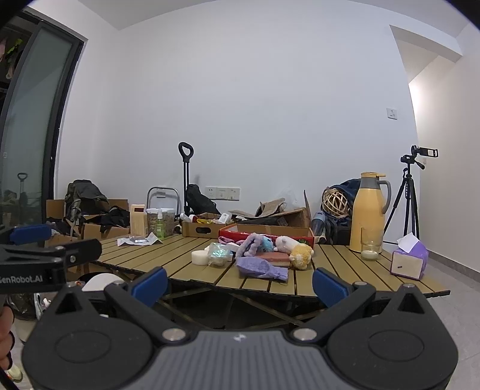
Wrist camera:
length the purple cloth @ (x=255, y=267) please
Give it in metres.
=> About 0.129 m.
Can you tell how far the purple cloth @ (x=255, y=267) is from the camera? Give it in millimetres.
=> Its depth is about 521 mm.
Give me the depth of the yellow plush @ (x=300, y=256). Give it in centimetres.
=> The camera is 57.0 cm from the yellow plush @ (x=300, y=256).
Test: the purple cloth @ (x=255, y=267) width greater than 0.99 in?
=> yes
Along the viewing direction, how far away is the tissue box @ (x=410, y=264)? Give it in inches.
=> The depth is 17.9 in.
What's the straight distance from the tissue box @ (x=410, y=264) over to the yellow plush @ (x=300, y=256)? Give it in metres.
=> Around 0.313 m, point to point.
